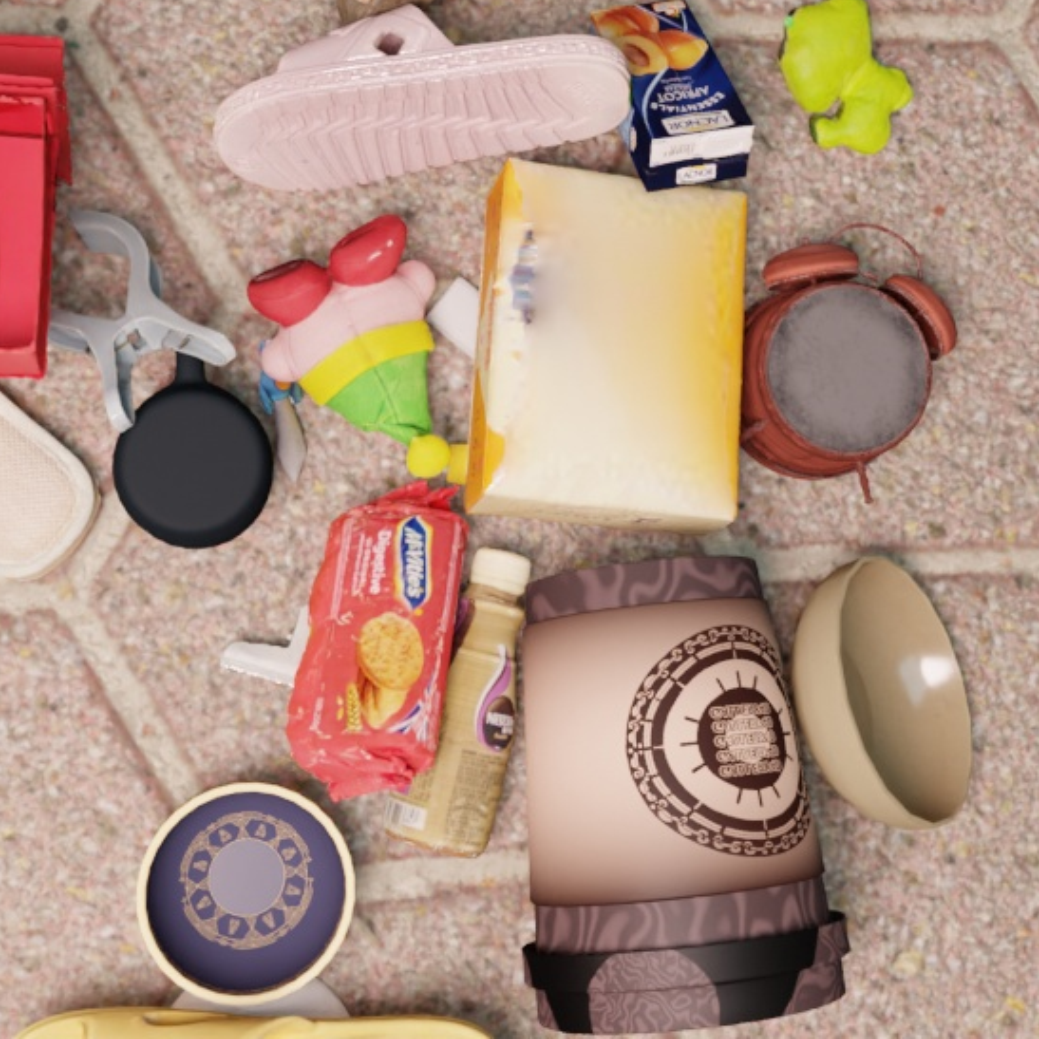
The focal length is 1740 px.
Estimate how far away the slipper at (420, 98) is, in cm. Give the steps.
Edges: (212, 138), (624, 56)
True span parallel to the image plane ≈ 23.5 cm
Span in the image = √((624 − 212)² + (138 − 56)²) = 420 px
Depth = focal length × true span / span in the image = 1740 × 23.5 / 420 = 97.4 cm
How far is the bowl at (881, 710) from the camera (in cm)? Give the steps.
Edges: (855, 559), (926, 829)
True span parallel to the image plane ≈ 15.7 cm
Span in the image = √((926 − 855)² + (829 − 559)²) = 279 px
Depth = focal length × true span / span in the image = 1740 × 15.7 / 279 = 97.9 cm
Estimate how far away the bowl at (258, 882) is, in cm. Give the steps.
Edges: (245, 782), (245, 1008)
True span parallel to the image plane ≈ 12.1 cm
Span in the image = 1008 − 782 = 226 px
Depth = focal length × true span / span in the image = 1740 × 12.1 / 226 = 93.2 cm
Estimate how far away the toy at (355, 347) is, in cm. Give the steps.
Edges: (252, 280), (459, 479)
True span parallel to the image plane ≈ 16.0 cm
Span in the image = √((459 − 252)² + (479 − 280)²) = 287 px
Depth = focal length × true span / span in the image = 1740 × 16.0 / 287 = 97.0 cm
